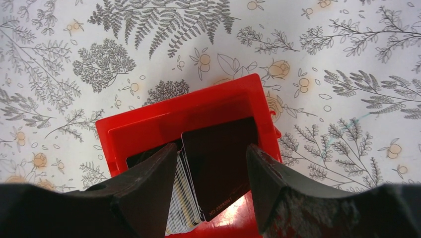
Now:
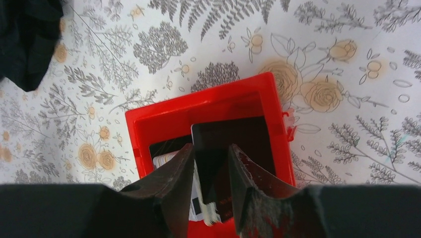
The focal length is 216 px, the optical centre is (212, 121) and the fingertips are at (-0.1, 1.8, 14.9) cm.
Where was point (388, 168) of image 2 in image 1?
[322, 166]
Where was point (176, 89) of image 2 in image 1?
[126, 108]
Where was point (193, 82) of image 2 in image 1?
[144, 100]
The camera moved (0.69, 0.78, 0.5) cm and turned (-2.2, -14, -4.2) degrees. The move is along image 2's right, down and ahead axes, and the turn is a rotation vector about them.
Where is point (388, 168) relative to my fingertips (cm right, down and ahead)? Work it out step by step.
In image 1: (322, 166)
Lens distortion: small
Corrected for the turn = (322, 166) rotated by (2.2, 14, 4.2) degrees = (394, 176)
Parallax in y = 176 - 168 = 8 px, too small to triangulate
Depth by eye ≈ 16.9 cm
Right of the camera ≈ 14.0 cm
Down from the camera ≈ 3.7 cm
From the fingertips = (right, down, depth) - fingertips = (14.0, 3.7, 16.9) - (-0.1, 1.8, 14.9) = (14.1, 1.9, 2.0) cm
If I closed now, would that point be between the fingertips? no
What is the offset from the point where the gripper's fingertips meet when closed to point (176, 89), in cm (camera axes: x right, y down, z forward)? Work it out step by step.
In image 1: (126, 108)
Lens distortion: small
Corrected for the turn = (126, 108) rotated by (2.2, 14, 4.2) degrees = (184, 97)
Parallax in x = 184 - 176 = 8 px, too small to triangulate
Depth by eye ≈ 24.2 cm
Right of the camera = (x - centre x) × depth / focal length = (176 - 212) × 24.2 / 216 = -4.0 cm
Down from the camera = (y - centre y) × depth / focal length = (89 - 121) × 24.2 / 216 = -3.6 cm
From the fingertips = (right, down, depth) - fingertips = (-4.0, -3.6, 24.2) - (-0.1, 1.8, 14.9) = (-3.9, -5.4, 9.3) cm
If I closed now, would that point be between the fingertips? no
